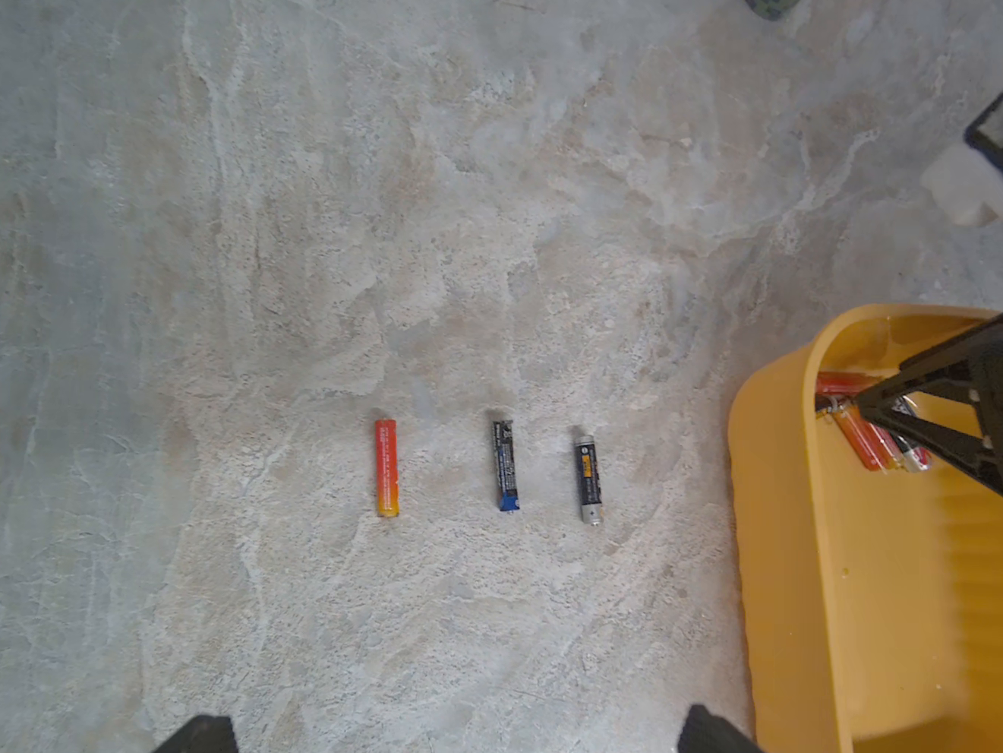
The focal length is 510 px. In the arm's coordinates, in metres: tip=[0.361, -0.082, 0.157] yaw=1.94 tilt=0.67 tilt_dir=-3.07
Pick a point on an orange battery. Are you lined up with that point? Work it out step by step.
Orange battery: at (388, 484)
Spot straight below the gripper: (395, 609)
Error right in the picture ≈ -0.005 m
Error up in the picture ≈ 0.052 m
Picture right, in the arm's axes = (cos(yaw), sin(yaw)) = (cos(1.94), sin(1.94)) = (-0.361, 0.933)
Picture up, in the arm's axes = (-sin(yaw), cos(yaw)) = (-0.933, -0.361)
Move = error right × picture right + error up × picture up = -0.005 × (-0.361, 0.933) + 0.052 × (-0.933, -0.361) = (-0.047, -0.023) m
Target = tip + move = (0.361, -0.082) + (-0.047, -0.023) = (0.314, -0.105) m
Length of the move = √((-0.047)² + (-0.023)²) = 0.052 m
Lined up (within 0.02 m)? 0.052 ≥ 0.02, so no
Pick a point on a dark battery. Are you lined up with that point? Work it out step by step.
Dark battery: at (499, 424)
Spot straight below the gripper: (395, 609)
Error right in the picture ≈ 0.048 m
Error up in the picture ≈ 0.081 m
Picture right, in the arm's axes = (cos(yaw), sin(yaw)) = (cos(1.94), sin(1.94)) = (-0.361, 0.933)
Picture up, in the arm's axes = (-sin(yaw), cos(yaw)) = (-0.933, -0.361)
Move = error right × picture right + error up × picture up = 0.048 × (-0.361, 0.933) + 0.081 × (-0.933, -0.361) = (-0.093, 0.016) m
Target = tip + move = (0.361, -0.082) + (-0.093, 0.016) = (0.268, -0.066) m
Length of the move = √((-0.093)² + 0.016²) = 0.094 m
Lined up (within 0.02 m)? 0.094 ≥ 0.02, so no
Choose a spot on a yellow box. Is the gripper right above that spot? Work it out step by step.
Yellow box: at (935, 639)
Spot straight below the gripper: (395, 609)
Error right in the picture ≈ 0.310 m
Error up in the picture ≈ -0.025 m
Picture right, in the arm's axes = (cos(yaw), sin(yaw)) = (cos(1.94), sin(1.94)) = (-0.361, 0.933)
Picture up, in the arm's axes = (-sin(yaw), cos(yaw)) = (-0.933, -0.361)
Move = error right × picture right + error up × picture up = 0.310 × (-0.361, 0.933) + (-0.025) × (-0.933, -0.361) = (-0.089, 0.298) m
Target = tip + move = (0.361, -0.082) + (-0.089, 0.298) = (0.272, 0.216) m
Length of the move = √((-0.089)² + 0.298²) = 0.311 m
Lined up (within 0.02 m)? 0.311 ≥ 0.02, so no
